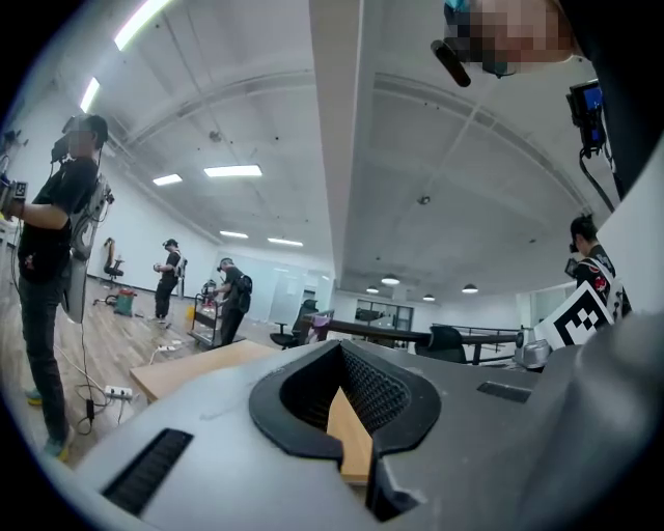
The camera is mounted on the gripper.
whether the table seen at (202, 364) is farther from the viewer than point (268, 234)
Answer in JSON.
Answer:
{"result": false}
